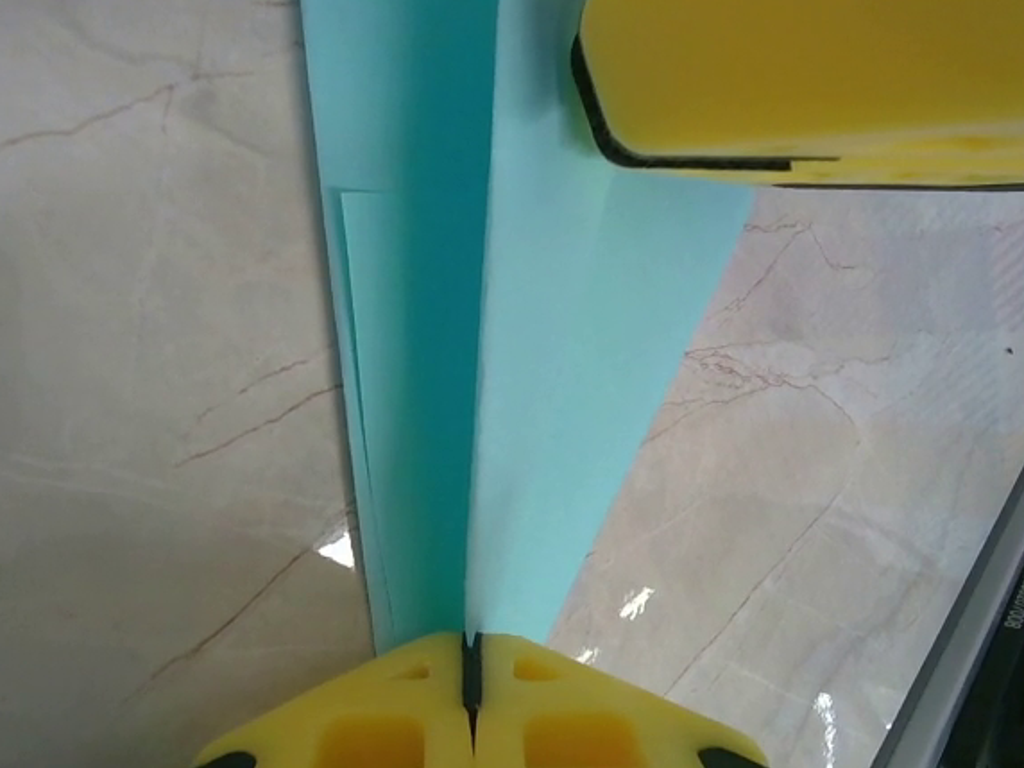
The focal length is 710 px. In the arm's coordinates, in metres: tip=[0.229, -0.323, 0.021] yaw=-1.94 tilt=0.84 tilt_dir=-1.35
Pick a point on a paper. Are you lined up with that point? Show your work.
Paper: pixel (523, 285)
Going straight down, the gripper lands at: (449, 664)
Gap right in the picture ≈ 0.012 m
Gap up in the picture ≈ 0.053 m
Picture right, in the arm's axes = (cos(yaw), sin(yaw)) = (cos(-1.94), sin(-1.94)) = (-0.361, -0.933)
Picture up, in the arm's axes = (-sin(yaw), cos(yaw)) = (0.933, -0.361)
Move = gap right × picture right + gap up × picture up = 0.012 × (-0.361, -0.933) + 0.053 × (0.933, -0.361) = (0.045, -0.030) m
Target = tip + move = (0.229, -0.323) + (0.045, -0.030) = (0.274, -0.353) m
Length of the move = √(0.045² + (-0.030)²) = 0.054 m
Lined up (within 0.02 m)? 0.054 ≥ 0.02, so no
